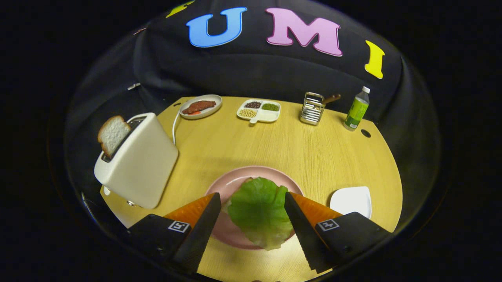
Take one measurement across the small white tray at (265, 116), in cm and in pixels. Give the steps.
Physical size ≈ 16.3 cm
Opposite edges: (237, 109), (279, 113)
Size in the image = √((279 - 237)² + (113 - 109)²) = 42 px
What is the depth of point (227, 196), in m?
0.24
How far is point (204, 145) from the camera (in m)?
0.37
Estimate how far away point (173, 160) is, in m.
0.29
